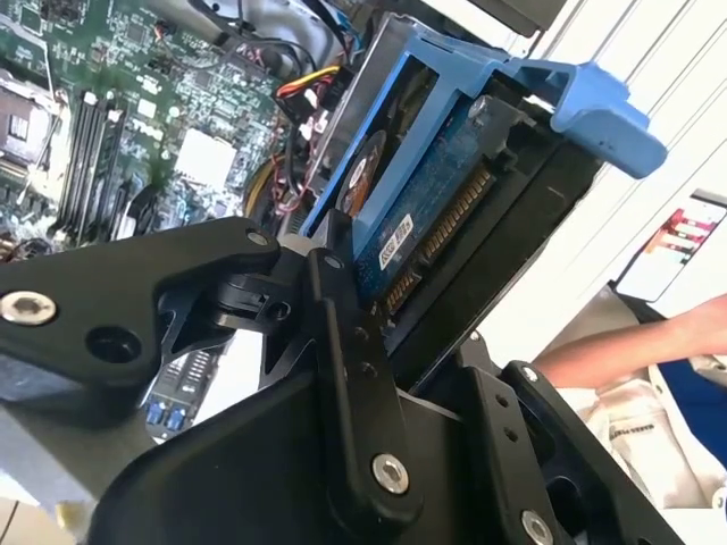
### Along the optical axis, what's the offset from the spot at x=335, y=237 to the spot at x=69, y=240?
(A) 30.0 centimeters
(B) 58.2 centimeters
(A) 30.0 centimeters

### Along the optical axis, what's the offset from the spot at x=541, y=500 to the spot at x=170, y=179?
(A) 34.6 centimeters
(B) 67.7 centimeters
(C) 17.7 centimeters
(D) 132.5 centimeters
(A) 34.6 centimeters

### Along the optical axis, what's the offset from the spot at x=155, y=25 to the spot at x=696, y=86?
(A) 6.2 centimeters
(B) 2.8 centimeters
(A) 6.2 centimeters

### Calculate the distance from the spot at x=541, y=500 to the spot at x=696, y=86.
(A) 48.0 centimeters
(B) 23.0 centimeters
(A) 48.0 centimeters

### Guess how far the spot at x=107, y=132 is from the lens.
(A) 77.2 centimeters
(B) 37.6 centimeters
(B) 37.6 centimeters

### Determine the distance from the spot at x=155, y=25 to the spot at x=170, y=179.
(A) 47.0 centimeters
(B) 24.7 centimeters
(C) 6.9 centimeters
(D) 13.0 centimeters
(D) 13.0 centimeters

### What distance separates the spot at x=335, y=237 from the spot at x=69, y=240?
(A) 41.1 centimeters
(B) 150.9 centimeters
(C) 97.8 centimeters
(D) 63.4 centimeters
(A) 41.1 centimeters

